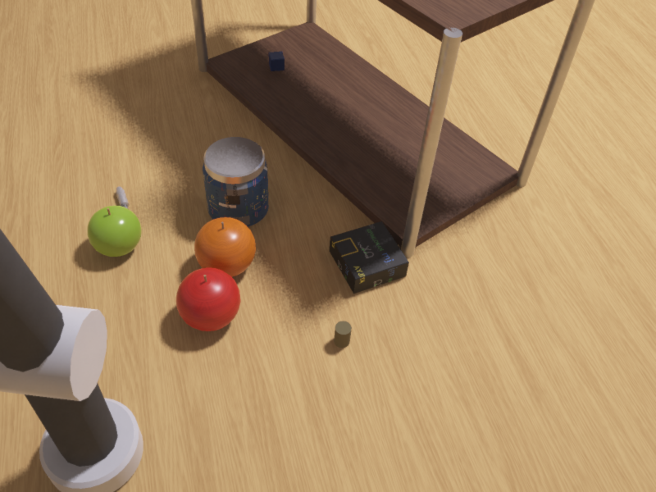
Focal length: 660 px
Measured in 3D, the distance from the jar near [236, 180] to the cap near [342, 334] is 23.0 cm.
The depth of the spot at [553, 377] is 75.2 cm.
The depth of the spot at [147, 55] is 112.9 cm.
